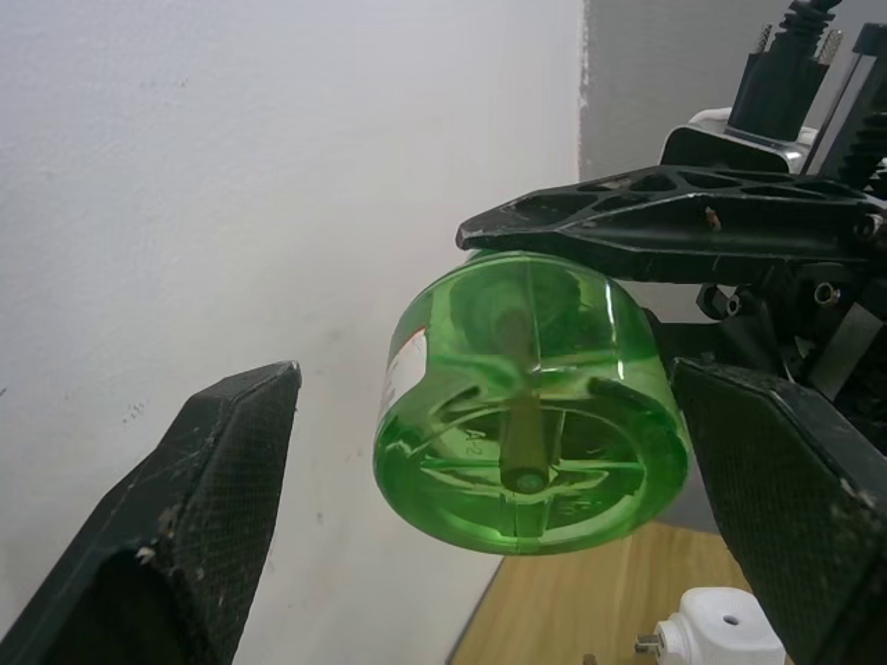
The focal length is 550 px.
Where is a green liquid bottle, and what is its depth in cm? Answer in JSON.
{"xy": [531, 437], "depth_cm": 9.2}
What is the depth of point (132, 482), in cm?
6.6
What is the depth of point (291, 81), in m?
0.207
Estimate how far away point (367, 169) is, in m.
0.255
